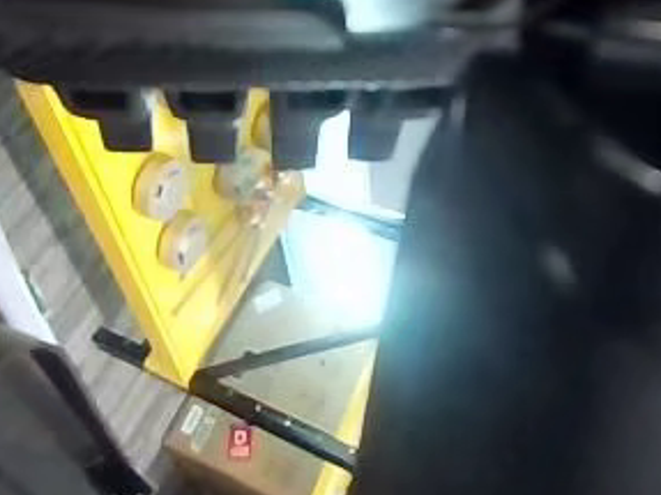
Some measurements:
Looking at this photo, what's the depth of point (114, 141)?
approx. 11.8 centimeters
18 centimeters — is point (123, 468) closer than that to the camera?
no
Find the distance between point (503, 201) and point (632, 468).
approx. 1.9 centimeters
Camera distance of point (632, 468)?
approx. 4.8 centimeters
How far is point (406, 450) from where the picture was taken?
approx. 6.2 centimeters
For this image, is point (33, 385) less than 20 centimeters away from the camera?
no
